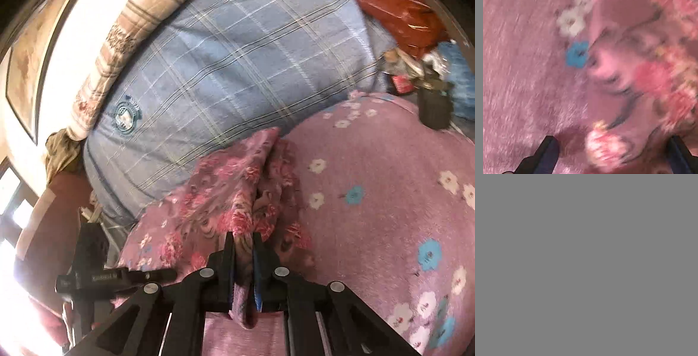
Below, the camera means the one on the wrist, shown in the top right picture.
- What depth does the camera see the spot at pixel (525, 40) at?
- Roughly 11.7 centimetres.
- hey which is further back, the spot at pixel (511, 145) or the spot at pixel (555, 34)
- The spot at pixel (555, 34).
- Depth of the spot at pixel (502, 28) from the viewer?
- Roughly 11.2 centimetres.
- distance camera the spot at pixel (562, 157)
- Roughly 11.2 centimetres.
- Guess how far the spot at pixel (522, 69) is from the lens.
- Roughly 11.2 centimetres.
